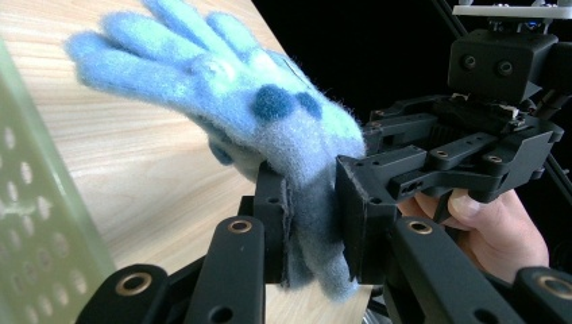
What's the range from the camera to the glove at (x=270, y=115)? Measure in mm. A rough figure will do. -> 85
